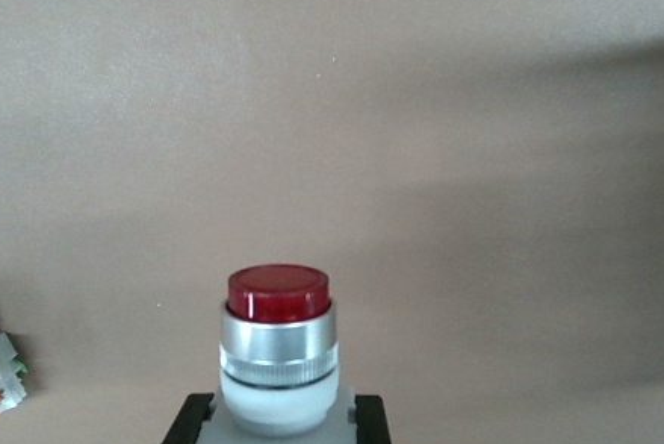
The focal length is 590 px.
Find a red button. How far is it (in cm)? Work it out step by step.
Location: (265, 294)
Opposite edges: (229, 293), (328, 293)
Size in the image = 328 − 229 = 99 px
Real size ≈ 2.3 cm
Depth = focal length × real size ÷ size in the image = 590 × 2.3 ÷ 99 = 13.7 cm
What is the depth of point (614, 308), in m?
0.293
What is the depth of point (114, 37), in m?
0.265
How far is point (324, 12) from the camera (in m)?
0.260
